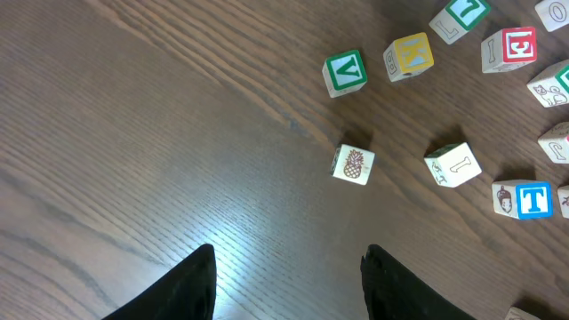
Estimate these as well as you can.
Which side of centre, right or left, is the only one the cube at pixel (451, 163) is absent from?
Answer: left
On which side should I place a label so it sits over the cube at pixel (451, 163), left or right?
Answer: right
